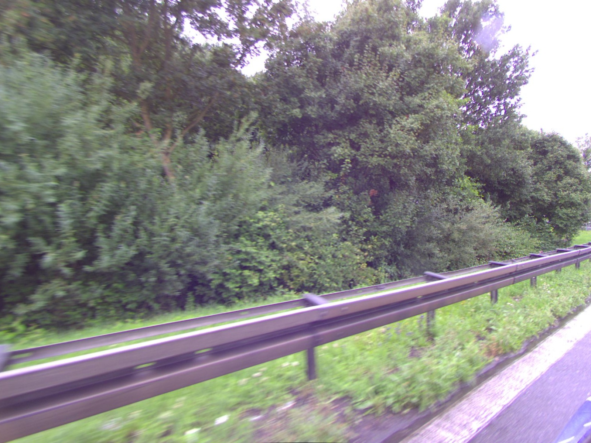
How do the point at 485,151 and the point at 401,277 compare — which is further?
the point at 485,151

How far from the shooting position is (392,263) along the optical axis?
491 inches

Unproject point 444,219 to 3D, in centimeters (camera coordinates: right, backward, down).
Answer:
(498, -1214, -6)

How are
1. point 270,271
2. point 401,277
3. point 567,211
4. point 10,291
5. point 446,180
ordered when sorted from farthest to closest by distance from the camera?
1. point 567,211
2. point 446,180
3. point 401,277
4. point 270,271
5. point 10,291

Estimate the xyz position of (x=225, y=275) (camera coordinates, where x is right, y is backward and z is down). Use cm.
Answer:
(-147, -775, 109)

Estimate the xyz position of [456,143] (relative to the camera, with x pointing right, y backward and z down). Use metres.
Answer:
(6.32, -14.19, -2.93)

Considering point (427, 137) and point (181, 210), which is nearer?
point (181, 210)

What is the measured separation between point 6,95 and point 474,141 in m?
15.5

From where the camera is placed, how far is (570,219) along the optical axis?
765 inches

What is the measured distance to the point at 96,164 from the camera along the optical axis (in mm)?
5111

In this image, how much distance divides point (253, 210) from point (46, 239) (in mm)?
3738

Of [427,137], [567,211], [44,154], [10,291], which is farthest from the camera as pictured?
[567,211]

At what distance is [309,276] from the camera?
8790 mm

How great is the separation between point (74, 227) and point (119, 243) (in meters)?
0.70

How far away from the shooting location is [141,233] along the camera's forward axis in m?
5.85

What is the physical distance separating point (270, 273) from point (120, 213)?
3.25m

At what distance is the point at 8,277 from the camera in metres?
6.22

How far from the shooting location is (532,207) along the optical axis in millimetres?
20321

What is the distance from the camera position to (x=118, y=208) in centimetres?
607

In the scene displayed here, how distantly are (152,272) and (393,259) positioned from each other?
27.0 feet

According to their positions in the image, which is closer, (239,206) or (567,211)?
(239,206)

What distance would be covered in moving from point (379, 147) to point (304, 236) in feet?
10.8

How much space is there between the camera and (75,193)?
6.10 meters
